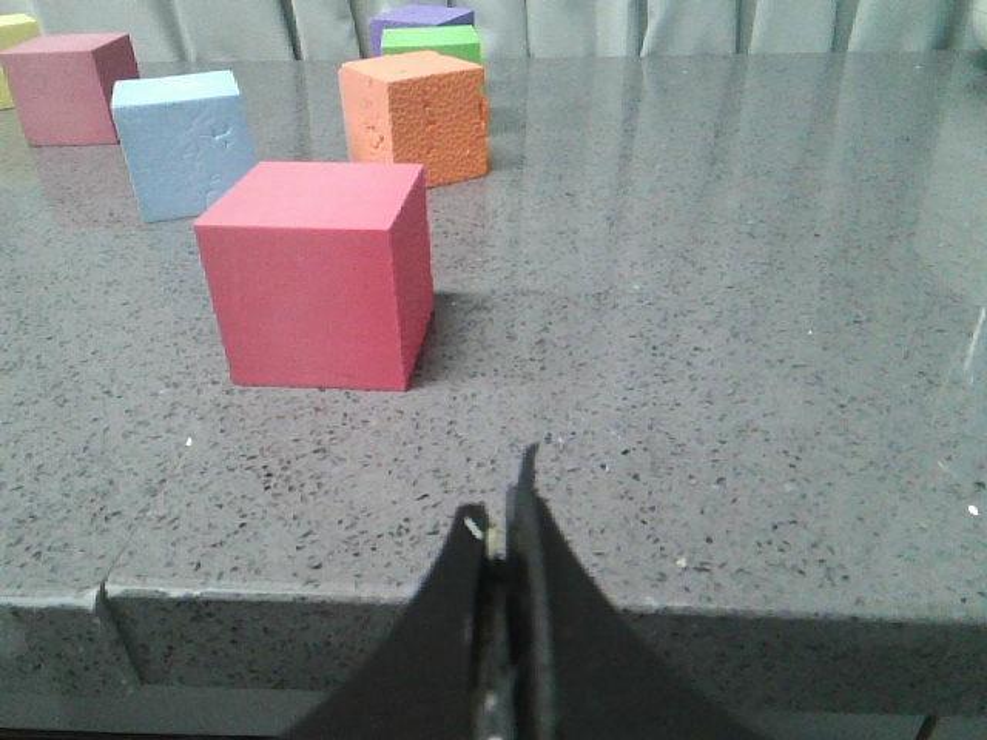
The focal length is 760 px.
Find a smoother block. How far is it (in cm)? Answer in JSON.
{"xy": [187, 142], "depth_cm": 38.5}
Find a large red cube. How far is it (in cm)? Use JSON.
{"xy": [321, 273], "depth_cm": 23.8}
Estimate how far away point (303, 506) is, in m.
0.214
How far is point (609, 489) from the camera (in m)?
0.216
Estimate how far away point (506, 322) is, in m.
0.297
